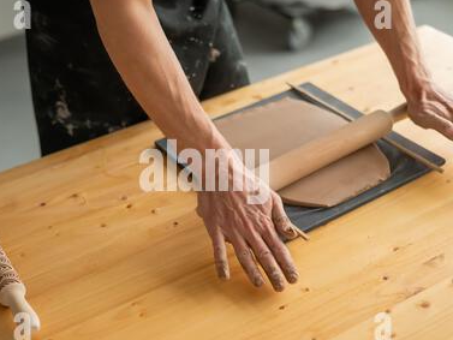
Find the distance between the black rubber mat seen at <395, 162> and the camera.
A. 41 cm
B. 20 cm
C. 82 cm
D. 165 cm
Answer: D
camera to the wooden rolling pin seen at <337, 144> distance pls
A. 80 cm
B. 162 cm
Answer: B
Has the rolled clay slab seen at <313, 150> got more than 100 cm of space between it and the camera?
A. No
B. Yes
Answer: B
For this image, determine the depth of pixel <173, 222>.
A. 156 cm
B. 269 cm
Answer: A
What's the distance from my viewpoint to pixel <343, 226>?
A. 276 cm
B. 86 cm
C. 48 cm
D. 154 cm
Answer: D
i need the depth for pixel <361, 168>
A. 295 cm
B. 976 cm
C. 162 cm
D. 537 cm
Answer: C
Find the distance between pixel <250, 89> and the camera.
A. 104 cm
B. 184 cm
C. 33 cm
D. 59 cm
Answer: B
